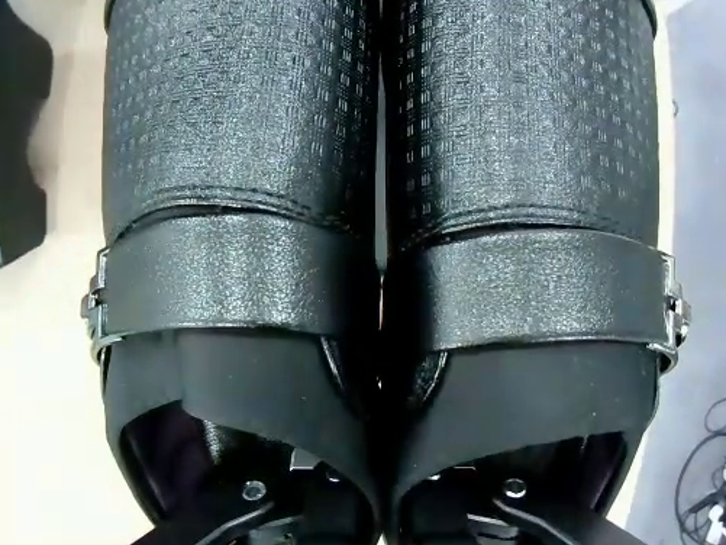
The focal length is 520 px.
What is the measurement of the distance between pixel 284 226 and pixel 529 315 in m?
0.052

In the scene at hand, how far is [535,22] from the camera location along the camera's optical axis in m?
0.105

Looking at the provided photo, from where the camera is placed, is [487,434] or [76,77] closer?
[487,434]

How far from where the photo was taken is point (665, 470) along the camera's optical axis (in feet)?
4.075

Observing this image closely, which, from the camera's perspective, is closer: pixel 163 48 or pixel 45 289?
pixel 163 48

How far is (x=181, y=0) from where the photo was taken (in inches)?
4.21

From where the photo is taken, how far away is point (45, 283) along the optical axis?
1.227 feet

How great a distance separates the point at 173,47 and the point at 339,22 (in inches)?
1.58

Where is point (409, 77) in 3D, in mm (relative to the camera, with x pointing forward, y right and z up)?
(120, 11, 47)

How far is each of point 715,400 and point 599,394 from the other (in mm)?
1505

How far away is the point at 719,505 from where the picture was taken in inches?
47.68

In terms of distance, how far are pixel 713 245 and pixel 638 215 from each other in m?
1.366

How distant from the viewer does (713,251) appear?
1.172 metres

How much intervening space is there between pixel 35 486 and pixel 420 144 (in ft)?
1.568

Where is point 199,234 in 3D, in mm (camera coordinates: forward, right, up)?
(104, -34, 8)

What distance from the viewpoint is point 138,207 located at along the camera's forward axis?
0.111 meters

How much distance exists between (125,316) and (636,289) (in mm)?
113

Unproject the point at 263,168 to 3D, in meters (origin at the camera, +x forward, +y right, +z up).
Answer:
(0.108, -0.021, 0.022)

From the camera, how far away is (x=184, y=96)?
0.356 ft

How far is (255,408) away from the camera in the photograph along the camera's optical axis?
101 millimetres

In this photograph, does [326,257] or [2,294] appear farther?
[2,294]
